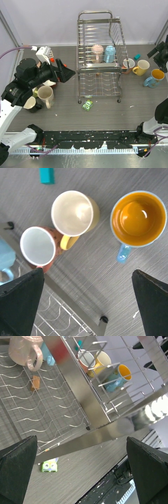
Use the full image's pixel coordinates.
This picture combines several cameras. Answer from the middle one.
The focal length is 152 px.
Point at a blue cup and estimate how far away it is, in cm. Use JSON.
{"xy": [138, 217], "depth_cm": 32.5}
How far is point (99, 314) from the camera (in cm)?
42.7
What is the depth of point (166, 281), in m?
0.357
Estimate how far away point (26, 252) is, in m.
0.325
